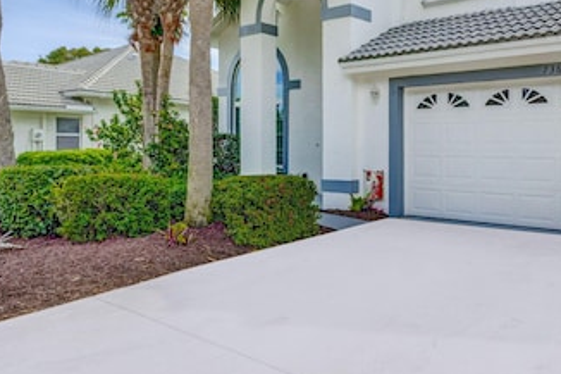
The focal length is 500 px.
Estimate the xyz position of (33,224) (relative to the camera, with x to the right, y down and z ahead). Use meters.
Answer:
(-3.96, 0.54, 9.03)

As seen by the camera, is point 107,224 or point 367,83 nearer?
point 107,224

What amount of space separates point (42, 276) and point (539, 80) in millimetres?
8096

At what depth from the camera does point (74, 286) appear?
20.9 ft

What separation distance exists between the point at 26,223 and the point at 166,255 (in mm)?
3169

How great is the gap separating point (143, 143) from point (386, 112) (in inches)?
200

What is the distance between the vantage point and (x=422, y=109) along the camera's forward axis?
10029mm

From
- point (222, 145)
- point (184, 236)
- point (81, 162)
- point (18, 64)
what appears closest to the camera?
point (184, 236)

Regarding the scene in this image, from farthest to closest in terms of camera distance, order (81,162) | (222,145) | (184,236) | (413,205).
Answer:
(81,162)
(222,145)
(413,205)
(184,236)

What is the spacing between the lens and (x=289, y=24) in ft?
45.2

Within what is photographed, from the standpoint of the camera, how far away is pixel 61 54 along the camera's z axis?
4350cm

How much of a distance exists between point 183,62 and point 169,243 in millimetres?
20734

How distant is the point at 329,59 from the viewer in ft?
35.1

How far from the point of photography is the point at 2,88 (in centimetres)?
1005

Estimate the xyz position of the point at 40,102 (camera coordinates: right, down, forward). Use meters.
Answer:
(-8.84, -3.29, 20.00)

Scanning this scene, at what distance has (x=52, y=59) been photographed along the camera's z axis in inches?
1710

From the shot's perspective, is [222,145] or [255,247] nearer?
[255,247]

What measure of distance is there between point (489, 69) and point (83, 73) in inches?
778

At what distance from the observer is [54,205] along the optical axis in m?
8.62

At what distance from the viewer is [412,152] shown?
403 inches

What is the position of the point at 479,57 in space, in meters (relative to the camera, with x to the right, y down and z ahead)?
(3.54, -2.29, 8.37)

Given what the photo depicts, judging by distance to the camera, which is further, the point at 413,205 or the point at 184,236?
the point at 413,205

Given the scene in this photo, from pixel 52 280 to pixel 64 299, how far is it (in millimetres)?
696
